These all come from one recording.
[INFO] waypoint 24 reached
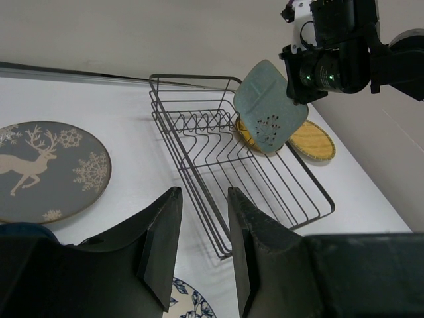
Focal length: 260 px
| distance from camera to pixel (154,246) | 8.5cm |
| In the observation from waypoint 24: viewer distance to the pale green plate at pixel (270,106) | 52.1cm |
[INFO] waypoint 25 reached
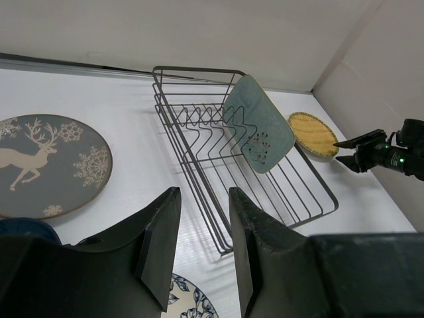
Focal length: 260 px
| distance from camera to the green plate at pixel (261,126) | 55.2cm |
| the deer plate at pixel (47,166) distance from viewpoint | 42.8cm |
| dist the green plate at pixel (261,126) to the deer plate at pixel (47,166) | 41.0cm |
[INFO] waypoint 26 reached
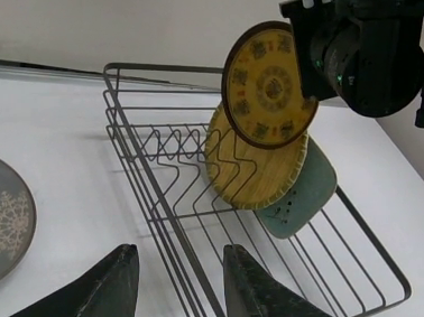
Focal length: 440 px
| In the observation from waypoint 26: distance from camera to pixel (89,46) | 70.7cm |
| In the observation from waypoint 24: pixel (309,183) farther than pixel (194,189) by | 14.3cm |
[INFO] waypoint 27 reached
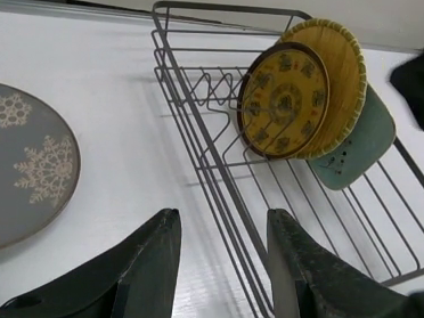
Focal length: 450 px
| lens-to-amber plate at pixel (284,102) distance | 57.1cm |
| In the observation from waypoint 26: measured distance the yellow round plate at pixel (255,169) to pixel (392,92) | 28.5cm |
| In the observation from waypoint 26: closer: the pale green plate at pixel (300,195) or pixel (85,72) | the pale green plate at pixel (300,195) |
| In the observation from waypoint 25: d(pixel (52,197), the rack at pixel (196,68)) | 47.1cm |
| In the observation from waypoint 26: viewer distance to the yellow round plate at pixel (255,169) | 57.5cm |
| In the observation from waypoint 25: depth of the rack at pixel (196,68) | 69.3cm |
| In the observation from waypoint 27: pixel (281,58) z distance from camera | 57.5cm |
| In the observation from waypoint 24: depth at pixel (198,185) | 54.5cm |
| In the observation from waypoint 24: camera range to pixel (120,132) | 55.8cm |
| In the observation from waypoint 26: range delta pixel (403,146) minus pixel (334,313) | 43.8cm |
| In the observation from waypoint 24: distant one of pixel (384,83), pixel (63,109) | pixel (63,109) |
